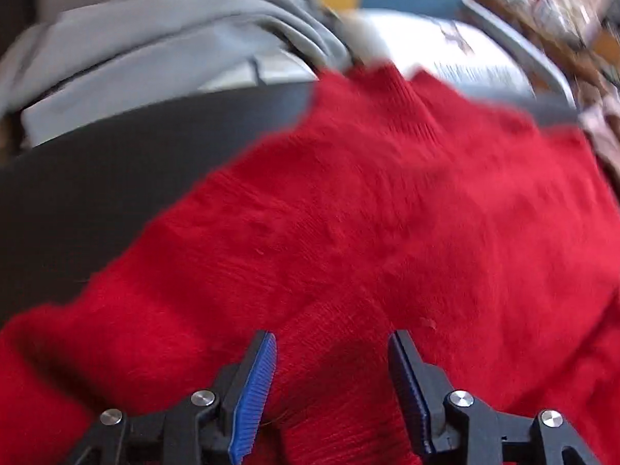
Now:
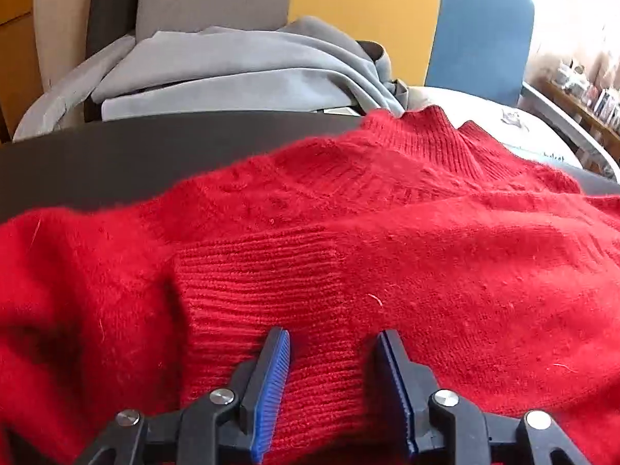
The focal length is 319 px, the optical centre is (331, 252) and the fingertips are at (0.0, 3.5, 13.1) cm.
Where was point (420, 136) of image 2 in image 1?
[376, 102]
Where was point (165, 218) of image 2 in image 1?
[147, 274]
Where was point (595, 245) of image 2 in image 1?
[558, 193]
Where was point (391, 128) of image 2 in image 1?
[345, 99]
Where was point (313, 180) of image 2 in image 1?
[283, 186]
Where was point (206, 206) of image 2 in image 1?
[186, 249]
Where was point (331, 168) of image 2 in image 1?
[297, 168]
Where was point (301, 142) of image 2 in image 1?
[259, 144]
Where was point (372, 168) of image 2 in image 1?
[337, 157]
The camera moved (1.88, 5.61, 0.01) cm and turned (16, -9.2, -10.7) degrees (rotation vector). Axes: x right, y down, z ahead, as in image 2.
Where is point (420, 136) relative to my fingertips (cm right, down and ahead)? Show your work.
Same point in image 1: (376, 102)
Lens distortion: large, but it has little effect on this depth
Without the rotation = (376, 102) rotated by (-16, 9.2, 10.7) degrees = (442, 211)
Parallax in y = 211 - 136 = 75 px
Pixels from centre = 211 - 252 = -41 px
Depth = (focal length * move down - pixels from centre * move ahead) / parallax = (319 * 5.61 - (-41) * 0.01) / 75 = (1789.59 - (-0.41)) / 75 = 1790 / 75 = 23.9 cm
Right of the camera: about 7.2 cm
Down from the camera: about -9.4 cm
From the fingertips = (right, down, depth) - fingertips = (7.2, -9.4, 23.9) - (0.0, 3.5, 13.1) = (7.2, -12.9, 10.8) cm
Between the fingers? no
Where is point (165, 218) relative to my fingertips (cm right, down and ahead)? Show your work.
Same point in image 1: (147, 274)
Lens distortion: large, but it has little effect on this depth
Without the rotation = (147, 274) rotated by (-16, 9.2, 10.7) degrees = (195, 332)
Parallax in y = 332 - 218 = 114 px
Pixels from centre = 332 - 252 = 80 px
Depth = (focal length * move down - pixels from centre * move ahead) / parallax = (319 * 5.61 - 80 * 0.01) / 114 = (1789.59 - 0.8) / 114 = 1788.79 / 114 = 15.7 cm
Right of the camera: about -9.1 cm
Down from the camera: about -1.8 cm
From the fingertips = (right, down, depth) - fingertips = (-9.1, -1.8, 15.7) - (0.0, 3.5, 13.1) = (-9.1, -5.3, 2.6) cm
Between the fingers? no
